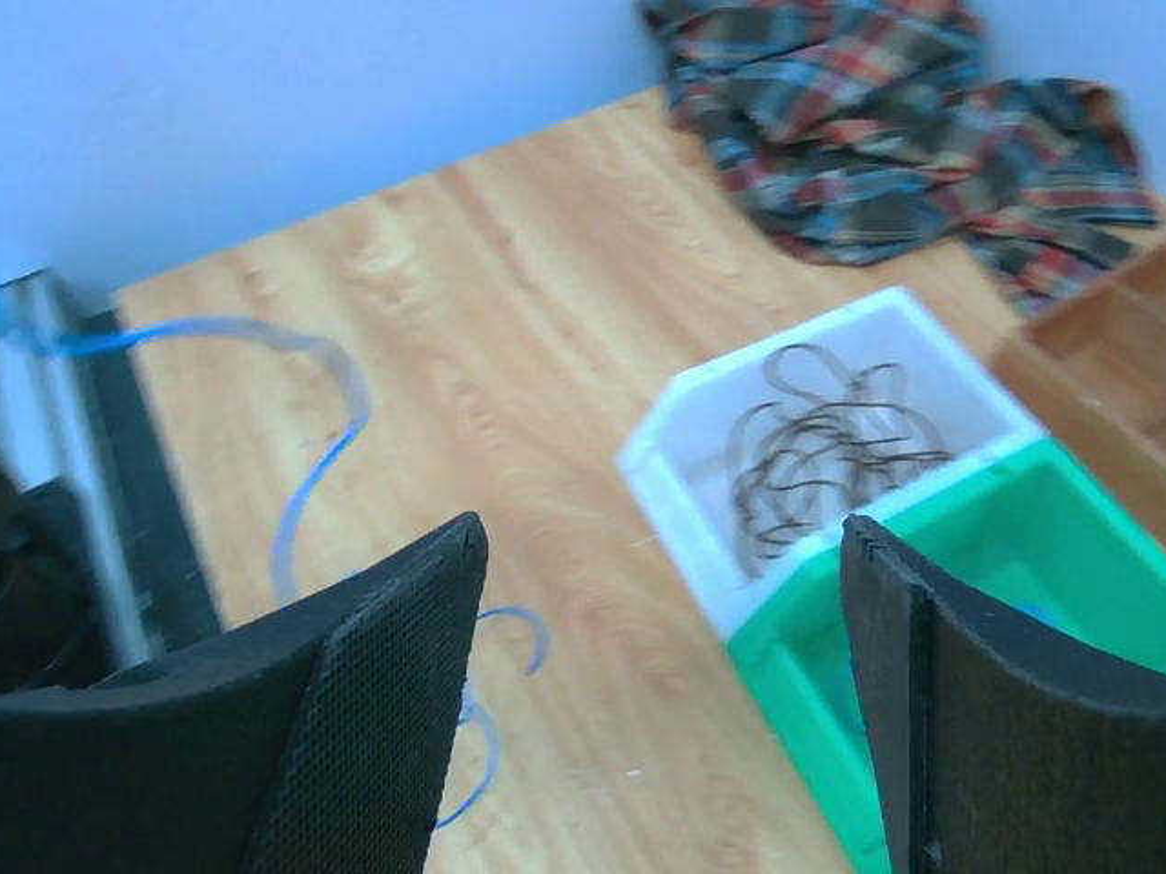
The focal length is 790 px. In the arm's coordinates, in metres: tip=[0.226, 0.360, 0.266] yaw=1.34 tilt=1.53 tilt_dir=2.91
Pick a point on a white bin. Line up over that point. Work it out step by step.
White bin: at (882, 328)
Spot straight below the gripper: (679, 827)
Error right in the picture ≈ 0.108 m
Error up in the picture ≈ 0.238 m
Picture right, in the arm's axes = (cos(yaw), sin(yaw)) = (cos(1.34), sin(1.34)) = (0.229, 0.973)
Picture up, in the arm's axes = (-sin(yaw), cos(yaw)) = (-0.973, 0.229)
Move = error right × picture right + error up × picture up = 0.108 × (0.229, 0.973) + 0.238 × (-0.973, 0.229) = (-0.207, 0.160) m
Goal = tip + move = (0.226, 0.360) + (-0.207, 0.160) = (0.019, 0.520) m
Distance to move = √((-0.207)² + 0.160²) = 0.262 m
Lined up before moving (within 0.02 m)? 0.262 ≥ 0.02, so no
